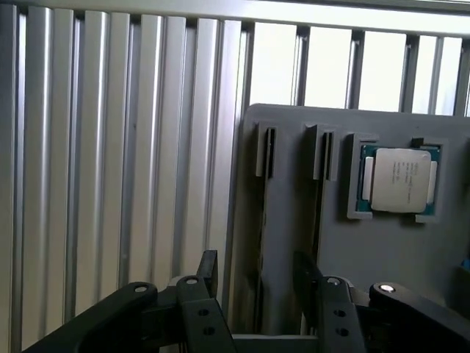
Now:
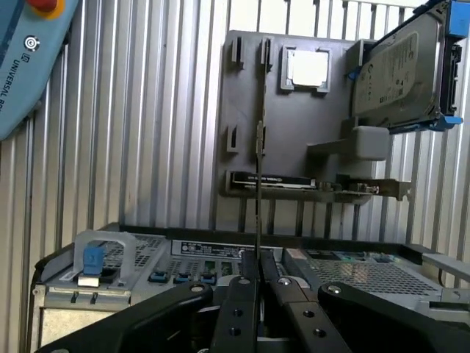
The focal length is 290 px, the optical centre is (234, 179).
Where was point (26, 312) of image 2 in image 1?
out of view
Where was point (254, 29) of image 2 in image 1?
[295, 101]
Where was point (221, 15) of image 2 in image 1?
[235, 73]
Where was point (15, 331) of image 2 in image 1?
out of view
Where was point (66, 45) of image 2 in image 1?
out of view
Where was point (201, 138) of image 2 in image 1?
hidden
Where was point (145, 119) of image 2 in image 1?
[101, 261]
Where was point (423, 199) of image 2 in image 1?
out of view
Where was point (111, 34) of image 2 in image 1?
[39, 113]
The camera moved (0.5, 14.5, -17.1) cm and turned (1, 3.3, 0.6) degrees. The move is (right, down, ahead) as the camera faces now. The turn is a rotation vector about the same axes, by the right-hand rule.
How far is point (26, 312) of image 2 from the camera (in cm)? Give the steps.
In image 1: out of view, so can't triangulate
Depth ≈ 37.3 cm
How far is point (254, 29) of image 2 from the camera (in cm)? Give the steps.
In image 1: (295, 101)
Lens distortion: small
With the camera's turn undone = (295, 101) rotated by (-1, -3.3, -0.6) degrees = (277, 107)
Shift in y = 107 − 29 = 78 px
Pixels from centre = 107 − 179 = -72 px
Depth = (focal length × move down − pixels from centre × move ahead) ÷ shift = (290 × 14.5 − (-72) × (-17.1)) ÷ 78 = (4205 − 1231.2) ÷ 78 = 2973.8 ÷ 78 = 38.1 cm
